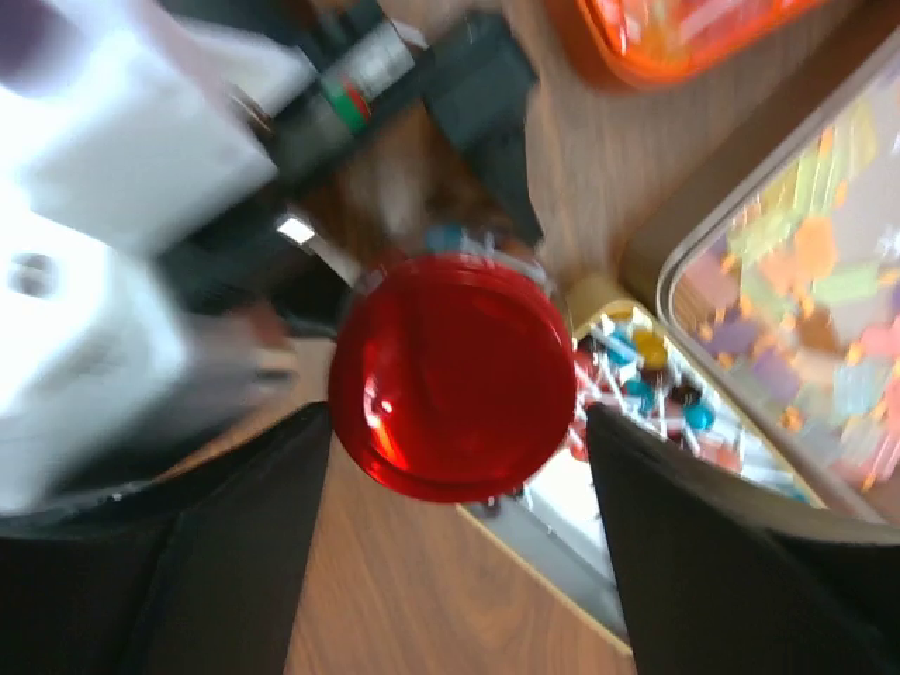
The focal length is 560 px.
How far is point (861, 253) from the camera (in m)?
0.246
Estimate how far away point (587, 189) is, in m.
0.244
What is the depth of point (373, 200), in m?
0.247
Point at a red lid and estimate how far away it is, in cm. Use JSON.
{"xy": [452, 386], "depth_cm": 13.1}
